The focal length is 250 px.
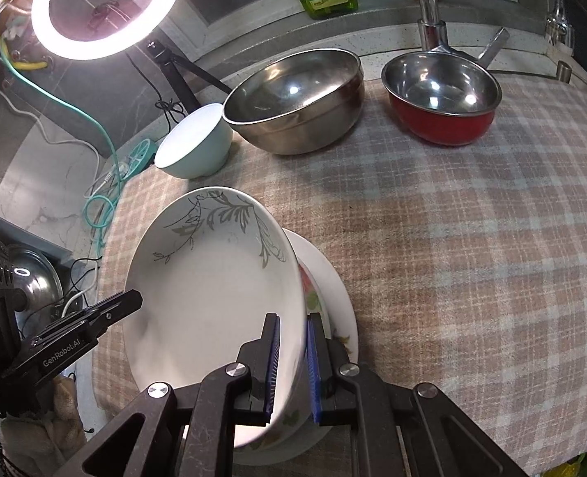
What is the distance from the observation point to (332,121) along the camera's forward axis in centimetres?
19.5

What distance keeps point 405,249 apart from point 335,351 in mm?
122

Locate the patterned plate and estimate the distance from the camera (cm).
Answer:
(217, 282), 18.1 cm

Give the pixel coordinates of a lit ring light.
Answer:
(104,11)

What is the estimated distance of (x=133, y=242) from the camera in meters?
0.34

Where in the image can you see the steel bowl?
(295, 101)

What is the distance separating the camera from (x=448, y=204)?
17.7 centimetres

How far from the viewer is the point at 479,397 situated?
11.5 cm

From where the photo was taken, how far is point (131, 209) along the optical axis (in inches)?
15.09

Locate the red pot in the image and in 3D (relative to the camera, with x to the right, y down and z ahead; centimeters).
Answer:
[443,93], at (14.9, -14.9, 19.2)

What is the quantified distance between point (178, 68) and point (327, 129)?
13.61 inches

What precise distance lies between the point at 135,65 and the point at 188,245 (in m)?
0.45

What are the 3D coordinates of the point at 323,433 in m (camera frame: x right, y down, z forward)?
(0.020, 0.124, 0.126)

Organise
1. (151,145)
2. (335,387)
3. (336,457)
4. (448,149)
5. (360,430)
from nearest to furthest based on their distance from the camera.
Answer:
(360,430) → (335,387) → (336,457) → (448,149) → (151,145)

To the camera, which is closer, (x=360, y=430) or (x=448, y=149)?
(x=360, y=430)

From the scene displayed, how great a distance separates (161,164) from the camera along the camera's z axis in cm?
26.4

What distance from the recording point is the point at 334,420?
0.06 meters

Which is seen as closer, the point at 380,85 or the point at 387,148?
the point at 387,148

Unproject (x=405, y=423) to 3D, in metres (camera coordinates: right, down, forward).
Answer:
(0.035, 0.057, 0.058)

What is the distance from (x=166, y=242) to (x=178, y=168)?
105mm

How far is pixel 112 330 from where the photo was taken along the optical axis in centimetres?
29.6
